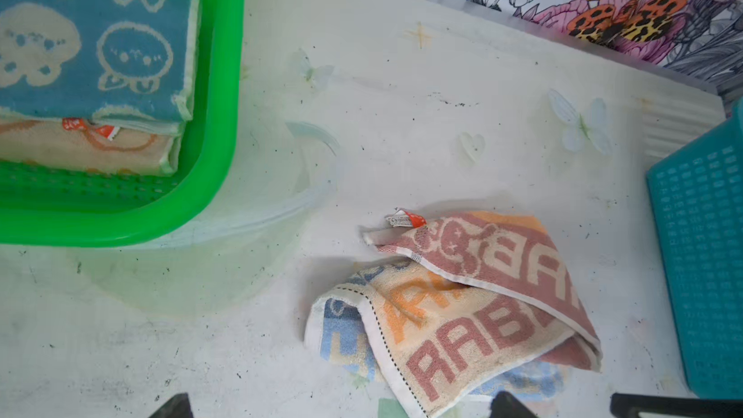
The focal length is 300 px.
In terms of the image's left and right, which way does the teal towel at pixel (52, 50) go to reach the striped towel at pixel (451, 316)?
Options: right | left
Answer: right
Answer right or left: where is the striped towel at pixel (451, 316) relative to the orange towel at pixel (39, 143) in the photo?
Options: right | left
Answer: right
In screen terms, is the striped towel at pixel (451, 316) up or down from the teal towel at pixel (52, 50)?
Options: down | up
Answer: down
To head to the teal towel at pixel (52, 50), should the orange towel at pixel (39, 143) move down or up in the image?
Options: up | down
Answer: up
